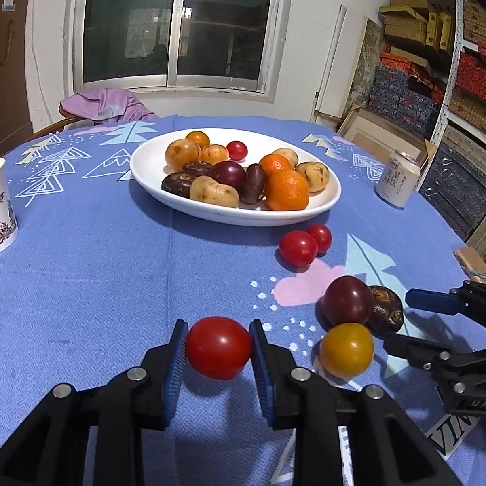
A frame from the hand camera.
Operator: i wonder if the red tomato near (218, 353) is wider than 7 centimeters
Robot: No.
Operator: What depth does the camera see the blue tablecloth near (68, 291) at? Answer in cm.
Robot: 16.8 centimeters.
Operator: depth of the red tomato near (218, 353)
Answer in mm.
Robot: 99 millimeters.
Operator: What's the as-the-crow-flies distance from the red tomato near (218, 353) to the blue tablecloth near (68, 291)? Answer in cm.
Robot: 13.6 centimeters.
